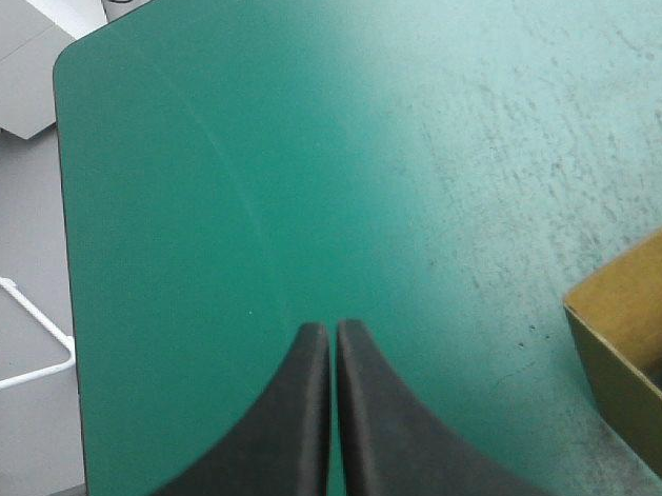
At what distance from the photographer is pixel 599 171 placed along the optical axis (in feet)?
1.187

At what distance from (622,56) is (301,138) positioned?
0.251 metres

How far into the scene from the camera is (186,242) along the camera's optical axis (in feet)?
1.530

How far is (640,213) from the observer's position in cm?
34.7

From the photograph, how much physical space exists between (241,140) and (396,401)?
0.418m

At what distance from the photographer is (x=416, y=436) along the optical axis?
0.074m

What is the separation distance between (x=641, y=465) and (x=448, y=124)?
0.259m

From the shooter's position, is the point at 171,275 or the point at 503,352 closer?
the point at 503,352

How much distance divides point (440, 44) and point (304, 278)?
0.223 m

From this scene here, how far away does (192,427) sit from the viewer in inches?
16.62

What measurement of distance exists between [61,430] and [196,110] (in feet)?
4.170

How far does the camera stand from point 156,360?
0.449 m

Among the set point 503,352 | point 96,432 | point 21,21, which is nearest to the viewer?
point 503,352

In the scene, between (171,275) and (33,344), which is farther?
(33,344)

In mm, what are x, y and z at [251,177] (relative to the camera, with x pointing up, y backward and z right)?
(63, -459, -71)

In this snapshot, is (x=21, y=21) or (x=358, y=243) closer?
(x=358, y=243)

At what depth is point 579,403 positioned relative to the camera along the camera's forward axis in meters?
0.334

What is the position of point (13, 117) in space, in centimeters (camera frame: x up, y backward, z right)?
(43.0, -169.9, -104.5)

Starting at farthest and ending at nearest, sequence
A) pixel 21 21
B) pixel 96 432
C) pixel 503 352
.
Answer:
pixel 21 21
pixel 96 432
pixel 503 352

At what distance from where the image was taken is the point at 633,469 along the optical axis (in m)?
0.317

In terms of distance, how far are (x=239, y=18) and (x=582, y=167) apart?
1.139 feet

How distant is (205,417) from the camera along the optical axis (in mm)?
420

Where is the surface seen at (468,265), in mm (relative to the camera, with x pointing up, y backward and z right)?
(-13, -377, 99)
